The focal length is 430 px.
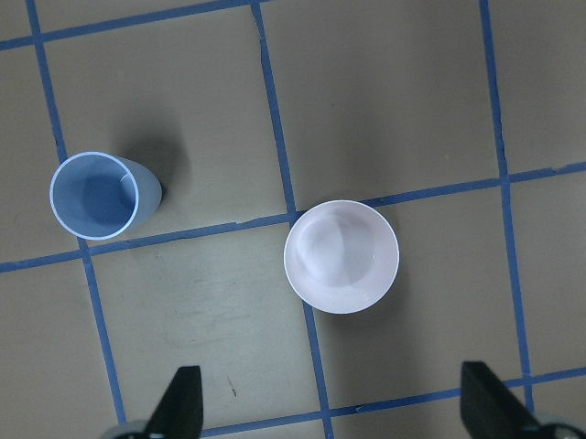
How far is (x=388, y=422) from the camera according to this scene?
0.517 meters

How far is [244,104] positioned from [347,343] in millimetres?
300

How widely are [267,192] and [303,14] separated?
0.195m

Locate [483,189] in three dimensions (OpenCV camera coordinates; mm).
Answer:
(207, -33, 483)

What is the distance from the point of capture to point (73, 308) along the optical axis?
1.651 feet

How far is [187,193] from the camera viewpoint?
485 millimetres

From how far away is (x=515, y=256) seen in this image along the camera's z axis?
1.622ft

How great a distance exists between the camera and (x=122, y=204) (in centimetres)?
48.5

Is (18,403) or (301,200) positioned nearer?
(301,200)

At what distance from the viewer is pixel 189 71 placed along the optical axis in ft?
1.525

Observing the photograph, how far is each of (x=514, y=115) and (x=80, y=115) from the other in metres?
0.480

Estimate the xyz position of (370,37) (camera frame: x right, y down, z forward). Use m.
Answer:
(0.075, -0.194, 0.460)

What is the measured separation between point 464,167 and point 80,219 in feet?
1.337

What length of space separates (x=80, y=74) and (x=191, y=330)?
313mm

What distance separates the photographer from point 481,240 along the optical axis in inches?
19.35

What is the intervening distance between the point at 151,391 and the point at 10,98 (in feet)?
1.222

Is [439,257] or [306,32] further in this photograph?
[439,257]

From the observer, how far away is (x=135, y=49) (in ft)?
1.512

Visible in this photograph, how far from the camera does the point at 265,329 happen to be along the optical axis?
0.505 meters

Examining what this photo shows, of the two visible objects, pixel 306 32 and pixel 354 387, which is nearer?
pixel 306 32

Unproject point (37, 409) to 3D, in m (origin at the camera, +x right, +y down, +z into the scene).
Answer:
(-0.322, 0.234, 0.522)
